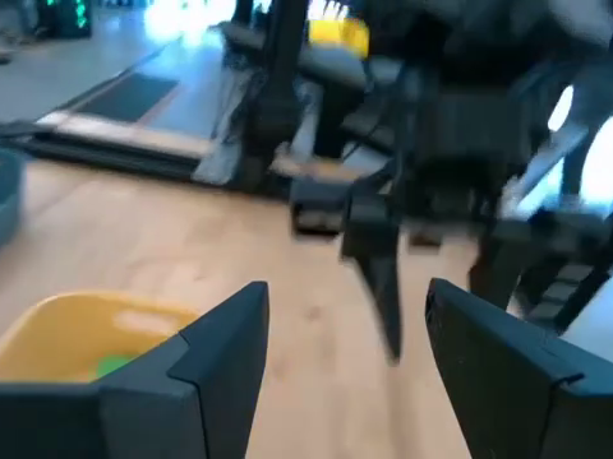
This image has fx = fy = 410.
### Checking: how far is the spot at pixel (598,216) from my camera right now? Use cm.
24.5 cm

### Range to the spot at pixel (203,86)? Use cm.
356.9 cm

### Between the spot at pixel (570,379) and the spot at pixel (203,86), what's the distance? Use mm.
3843 mm

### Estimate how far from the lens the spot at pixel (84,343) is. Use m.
0.318 m

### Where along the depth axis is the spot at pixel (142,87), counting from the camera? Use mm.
3295 mm

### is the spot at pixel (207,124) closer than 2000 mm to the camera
no

